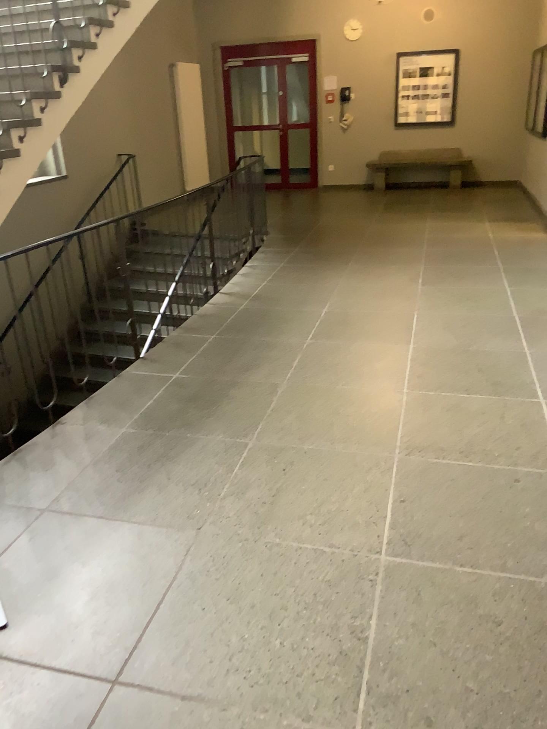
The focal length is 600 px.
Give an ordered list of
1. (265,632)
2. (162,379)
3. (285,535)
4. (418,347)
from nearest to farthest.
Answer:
1. (265,632)
2. (285,535)
3. (162,379)
4. (418,347)

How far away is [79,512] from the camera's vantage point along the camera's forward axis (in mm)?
2461

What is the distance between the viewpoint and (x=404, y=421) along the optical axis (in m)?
3.03

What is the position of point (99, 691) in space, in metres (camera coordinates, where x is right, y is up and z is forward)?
(-0.48, -0.94, 1.69)

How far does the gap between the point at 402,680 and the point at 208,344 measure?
2758 mm

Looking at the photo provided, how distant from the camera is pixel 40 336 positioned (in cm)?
313

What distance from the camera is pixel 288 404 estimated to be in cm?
326

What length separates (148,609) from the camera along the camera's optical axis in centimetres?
197

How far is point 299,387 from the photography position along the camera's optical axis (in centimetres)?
344

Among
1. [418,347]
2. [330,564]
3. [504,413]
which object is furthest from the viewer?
[418,347]

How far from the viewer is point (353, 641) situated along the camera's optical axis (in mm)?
1813

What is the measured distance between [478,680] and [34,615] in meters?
1.38

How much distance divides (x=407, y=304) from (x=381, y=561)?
293 centimetres

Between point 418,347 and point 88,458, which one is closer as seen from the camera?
point 88,458

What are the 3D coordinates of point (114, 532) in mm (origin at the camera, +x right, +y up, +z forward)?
(-613, -681, 2336)

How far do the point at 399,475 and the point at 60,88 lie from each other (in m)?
3.48

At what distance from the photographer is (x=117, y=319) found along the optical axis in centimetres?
377

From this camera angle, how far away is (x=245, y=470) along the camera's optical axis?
107 inches

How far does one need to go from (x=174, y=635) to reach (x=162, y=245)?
2.88 m

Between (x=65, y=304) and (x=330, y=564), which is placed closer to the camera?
(x=330, y=564)

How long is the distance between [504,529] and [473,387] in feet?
4.07

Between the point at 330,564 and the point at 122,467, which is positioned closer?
the point at 330,564

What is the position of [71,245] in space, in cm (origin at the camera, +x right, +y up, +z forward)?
(-111, 62, 334)
